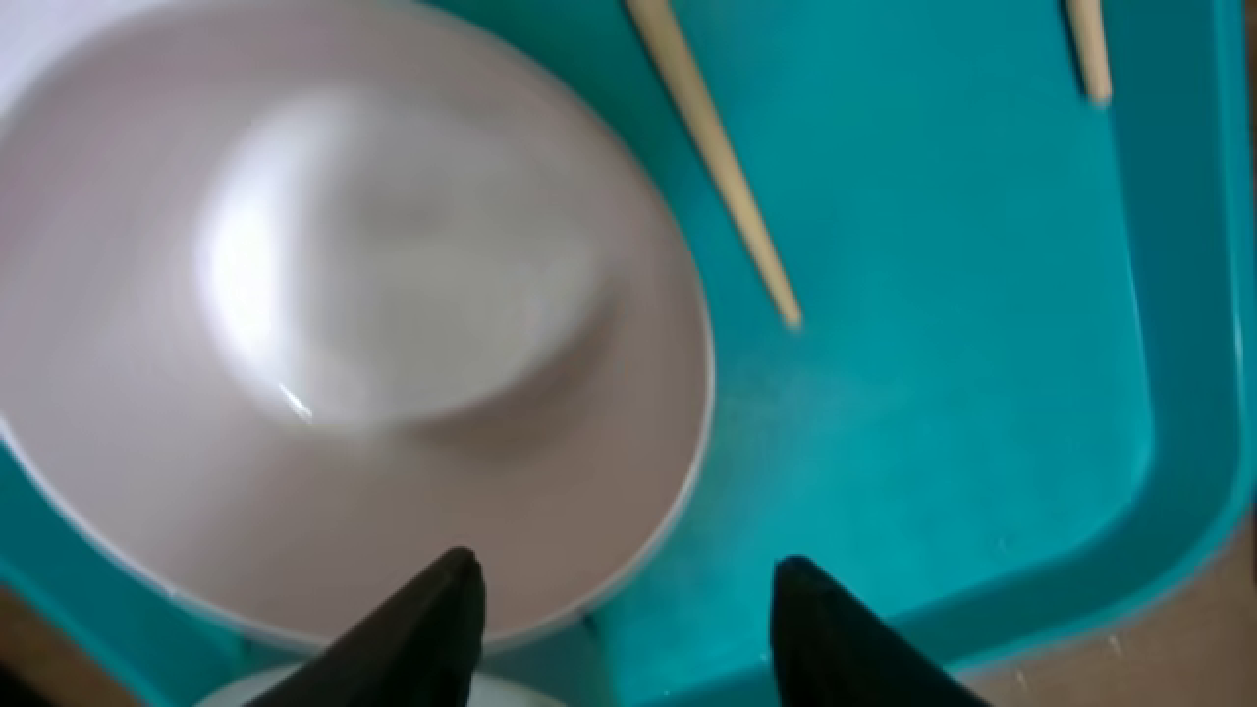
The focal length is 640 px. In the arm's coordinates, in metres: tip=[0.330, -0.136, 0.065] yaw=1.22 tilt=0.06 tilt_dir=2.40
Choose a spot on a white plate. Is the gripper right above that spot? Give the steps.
White plate: pixel (277, 519)
Going straight down, the gripper lands at: (622, 455)
Offset right in the image ≈ -0.070 m
Offset up in the image ≈ -0.014 m
Image right, in the arm's axes = (cos(yaw), sin(yaw)) = (cos(1.22), sin(1.22)) = (0.344, 0.939)
Image up, in the arm's axes = (-sin(yaw), cos(yaw)) = (-0.939, 0.344)
Move = offset right · image right + offset up · image up = -0.070 · (0.344, 0.939) + (-0.014) · (-0.939, 0.344) = (-0.011, -0.071) m
Goal = tip + move = (0.330, -0.136) + (-0.011, -0.071) = (0.319, -0.207) m
Distance to move = √((-0.011)² + (-0.071)²) = 0.072 m
Lined up (within 0.02 m)? 0.072 ≥ 0.02, so no
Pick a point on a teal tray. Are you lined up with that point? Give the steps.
Teal tray: pixel (984, 442)
Going straight down, the gripper lands at: (622, 455)
Offset right in the image ≈ 0.098 m
Offset up in the image ≈ -0.018 m (measured in the arm's xy plane; from this camera angle, the point appears above the landing spot)
Image right, in the arm's axes = (cos(yaw), sin(yaw)) = (cos(1.22), sin(1.22)) = (0.344, 0.939)
Image up, in the arm's axes = (-sin(yaw), cos(yaw)) = (-0.939, 0.344)
Move = offset right · image right + offset up · image up = 0.098 · (0.344, 0.939) + (-0.018) · (-0.939, 0.344) = (0.051, 0.086) m
Goal = tip + move = (0.330, -0.136) + (0.051, 0.086) = (0.381, -0.050) m
Distance to move = √(0.051² + 0.086²) = 0.100 m
Lined up (within 0.02 m)? 0.100 ≥ 0.02, so no
